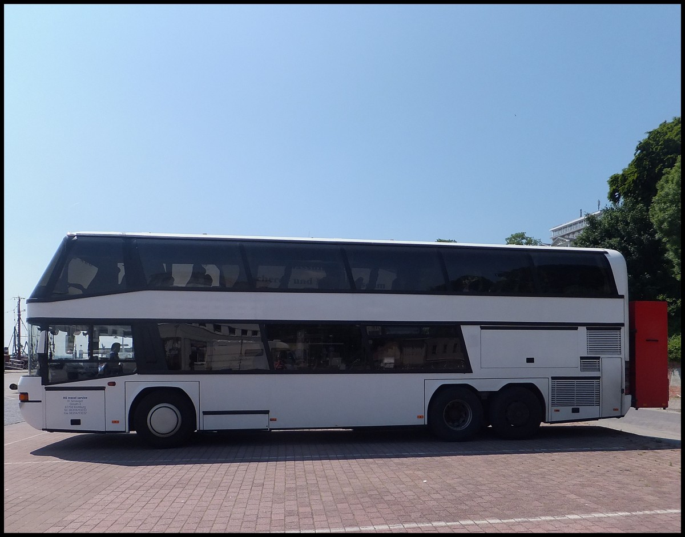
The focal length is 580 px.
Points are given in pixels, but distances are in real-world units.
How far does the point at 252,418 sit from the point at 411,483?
13.7ft

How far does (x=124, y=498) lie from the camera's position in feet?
24.2

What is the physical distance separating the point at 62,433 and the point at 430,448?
29.4ft

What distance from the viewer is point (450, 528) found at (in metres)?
5.95

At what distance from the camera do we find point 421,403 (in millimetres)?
11781

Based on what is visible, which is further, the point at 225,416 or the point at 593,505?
the point at 225,416

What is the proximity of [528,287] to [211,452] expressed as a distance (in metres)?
7.19

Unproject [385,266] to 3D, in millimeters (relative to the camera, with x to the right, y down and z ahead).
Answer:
(884, -47, 11938)

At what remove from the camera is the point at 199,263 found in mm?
11391

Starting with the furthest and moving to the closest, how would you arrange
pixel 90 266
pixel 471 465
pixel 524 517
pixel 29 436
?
pixel 29 436, pixel 90 266, pixel 471 465, pixel 524 517

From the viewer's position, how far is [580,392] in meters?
12.4

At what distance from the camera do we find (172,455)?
34.7ft

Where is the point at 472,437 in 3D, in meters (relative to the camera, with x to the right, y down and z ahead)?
(2.67, 3.47, 11.96)

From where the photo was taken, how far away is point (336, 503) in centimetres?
702

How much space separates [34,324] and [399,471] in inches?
284

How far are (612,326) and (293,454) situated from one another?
7317mm

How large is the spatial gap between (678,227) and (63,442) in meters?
17.5

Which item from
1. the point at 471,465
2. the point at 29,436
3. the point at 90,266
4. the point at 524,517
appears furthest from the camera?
the point at 29,436

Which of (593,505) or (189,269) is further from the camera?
(189,269)

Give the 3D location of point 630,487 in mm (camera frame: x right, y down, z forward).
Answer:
(3834, 2918, 7750)

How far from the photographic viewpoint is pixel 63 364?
11.0m

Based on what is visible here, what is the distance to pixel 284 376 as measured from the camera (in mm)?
11414

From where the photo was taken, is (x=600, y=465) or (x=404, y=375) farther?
(x=404, y=375)
